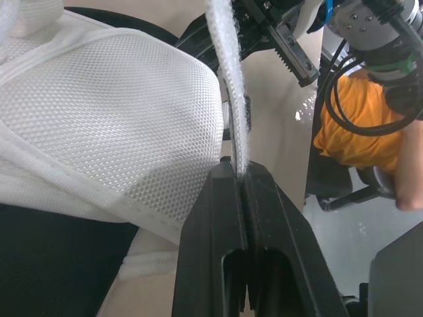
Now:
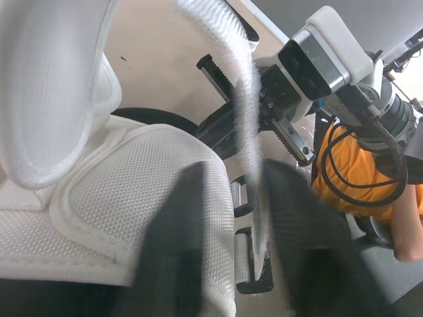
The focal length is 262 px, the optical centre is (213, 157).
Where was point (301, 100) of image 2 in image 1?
[305, 2]
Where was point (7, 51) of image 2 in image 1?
out of view
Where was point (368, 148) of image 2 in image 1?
[379, 80]
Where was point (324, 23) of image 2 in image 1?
out of view
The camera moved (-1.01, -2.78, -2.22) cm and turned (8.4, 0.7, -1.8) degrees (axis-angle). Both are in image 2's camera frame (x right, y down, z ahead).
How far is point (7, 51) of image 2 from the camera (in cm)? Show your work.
In image 1: out of view, so can't triangulate
Estimated depth ≈ 7.0 cm
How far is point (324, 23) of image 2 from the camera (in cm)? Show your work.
In image 1: out of view, so can't triangulate
Estimated depth ≈ 14.4 cm
